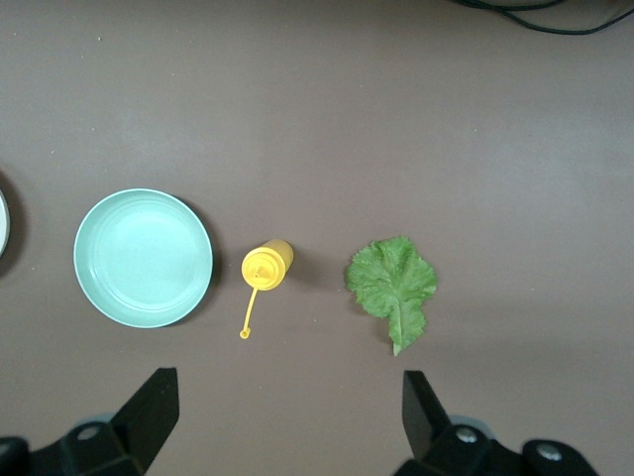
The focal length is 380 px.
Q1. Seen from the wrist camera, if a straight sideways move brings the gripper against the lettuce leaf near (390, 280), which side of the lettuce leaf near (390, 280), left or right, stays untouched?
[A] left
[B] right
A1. [B] right

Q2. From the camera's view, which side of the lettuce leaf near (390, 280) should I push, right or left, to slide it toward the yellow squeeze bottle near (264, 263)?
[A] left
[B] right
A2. [B] right

